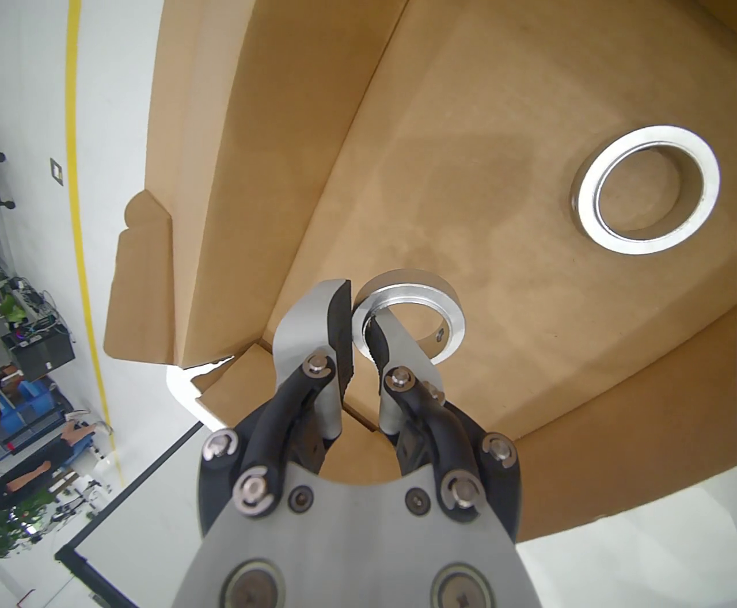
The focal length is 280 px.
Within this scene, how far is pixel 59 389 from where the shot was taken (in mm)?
3496

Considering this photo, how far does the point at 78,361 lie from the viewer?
2.63 meters

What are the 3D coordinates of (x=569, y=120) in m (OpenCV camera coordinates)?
(0.088, -0.078, 0.108)

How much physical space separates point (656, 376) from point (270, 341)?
0.843 ft

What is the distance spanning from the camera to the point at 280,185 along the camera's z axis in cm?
14.1

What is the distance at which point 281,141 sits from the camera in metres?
0.12

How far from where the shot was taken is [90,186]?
1348mm

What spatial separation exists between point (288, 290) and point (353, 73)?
0.457 feet

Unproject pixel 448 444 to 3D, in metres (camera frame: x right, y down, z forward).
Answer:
(0.022, 0.034, 0.067)

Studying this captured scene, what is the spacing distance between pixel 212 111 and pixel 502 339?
0.610 feet

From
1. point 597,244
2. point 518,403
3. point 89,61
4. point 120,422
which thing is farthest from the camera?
point 120,422

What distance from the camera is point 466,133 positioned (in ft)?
0.41

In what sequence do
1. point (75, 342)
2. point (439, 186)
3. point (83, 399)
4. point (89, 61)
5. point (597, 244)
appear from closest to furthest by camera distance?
point (597, 244)
point (439, 186)
point (89, 61)
point (75, 342)
point (83, 399)

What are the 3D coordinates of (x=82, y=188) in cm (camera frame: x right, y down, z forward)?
(-150.5, -64.6, 138.4)

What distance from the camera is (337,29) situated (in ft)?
0.34

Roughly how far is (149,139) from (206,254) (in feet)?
0.89

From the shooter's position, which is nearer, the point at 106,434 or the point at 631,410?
the point at 631,410

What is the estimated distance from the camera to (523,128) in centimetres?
11.6

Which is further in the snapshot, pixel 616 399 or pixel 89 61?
pixel 89 61

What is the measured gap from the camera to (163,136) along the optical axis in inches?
11.09

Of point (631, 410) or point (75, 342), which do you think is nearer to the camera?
point (631, 410)

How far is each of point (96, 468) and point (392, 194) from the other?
17.334ft

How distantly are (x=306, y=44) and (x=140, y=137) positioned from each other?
4.837ft
